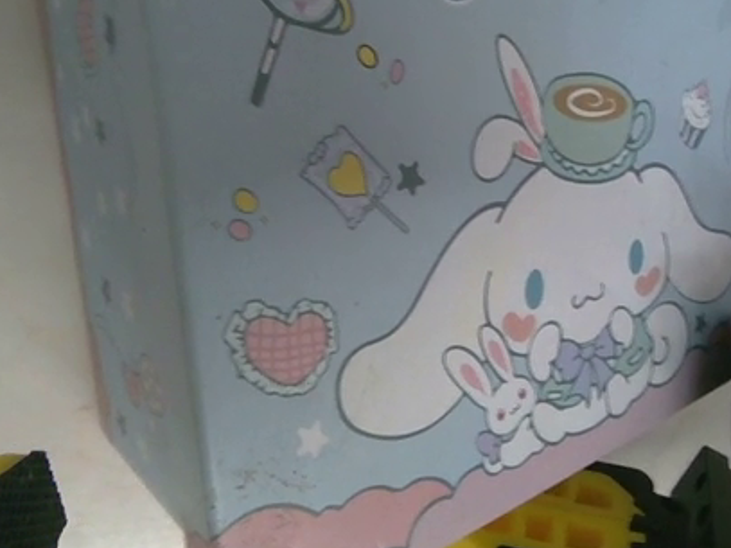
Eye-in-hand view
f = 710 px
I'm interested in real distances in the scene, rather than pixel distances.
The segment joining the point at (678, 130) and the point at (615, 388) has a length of 62 millimetres.
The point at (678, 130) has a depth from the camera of 161 millimetres.
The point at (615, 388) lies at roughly 163 millimetres from the camera.
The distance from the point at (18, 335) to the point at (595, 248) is 128 millimetres.
